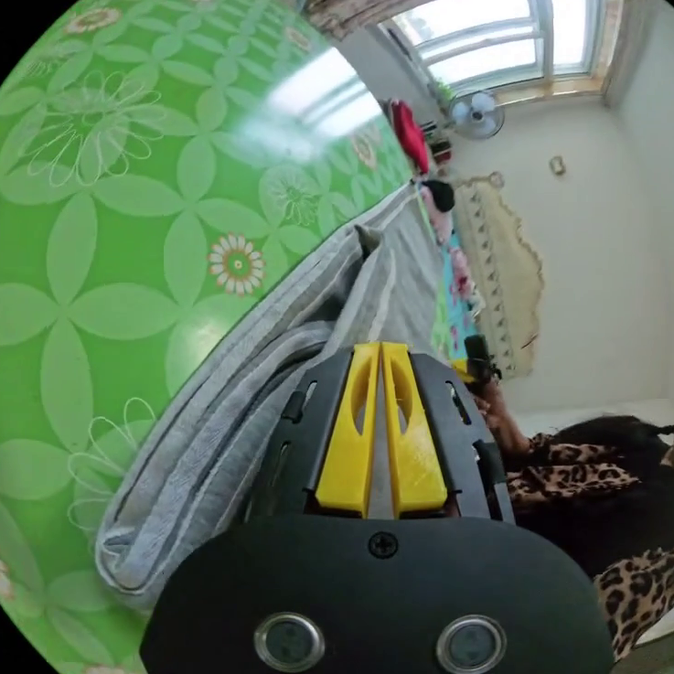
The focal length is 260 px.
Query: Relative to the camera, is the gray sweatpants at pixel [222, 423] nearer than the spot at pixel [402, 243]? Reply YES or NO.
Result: YES
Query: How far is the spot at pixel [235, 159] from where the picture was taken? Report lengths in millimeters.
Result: 234 mm
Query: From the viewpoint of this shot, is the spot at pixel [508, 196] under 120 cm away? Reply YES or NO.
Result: NO
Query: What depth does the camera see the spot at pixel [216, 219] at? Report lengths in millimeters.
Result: 217 mm
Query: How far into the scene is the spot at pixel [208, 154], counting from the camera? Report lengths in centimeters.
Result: 20.9 cm
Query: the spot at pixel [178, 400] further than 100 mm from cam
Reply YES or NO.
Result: YES
